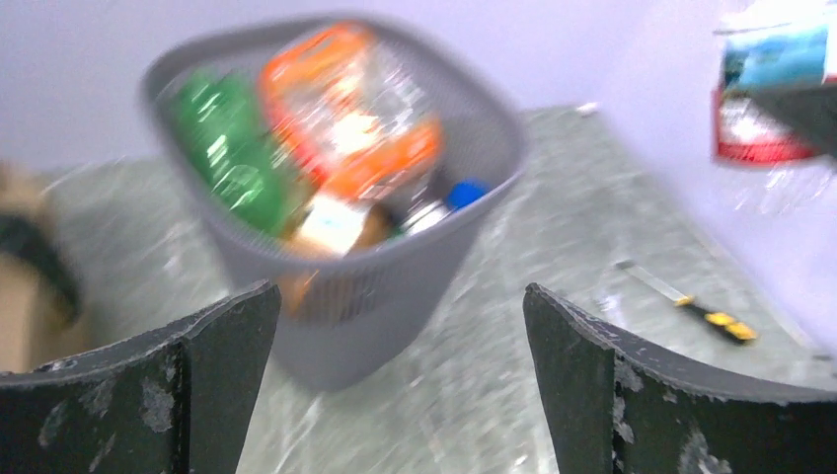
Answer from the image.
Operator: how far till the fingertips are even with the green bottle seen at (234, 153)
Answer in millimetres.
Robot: It's 154 millimetres.
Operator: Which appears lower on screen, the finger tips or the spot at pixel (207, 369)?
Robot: In the frame, the spot at pixel (207, 369) appears lower than the finger tips.
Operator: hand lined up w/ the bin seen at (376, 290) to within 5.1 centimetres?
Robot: No
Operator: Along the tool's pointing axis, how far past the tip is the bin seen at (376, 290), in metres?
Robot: Approx. 0.070 metres.
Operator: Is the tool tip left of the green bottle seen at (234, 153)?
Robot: No
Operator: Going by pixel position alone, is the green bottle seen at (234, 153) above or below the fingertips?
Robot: The green bottle seen at (234, 153) appears above the fingertips in the shot.
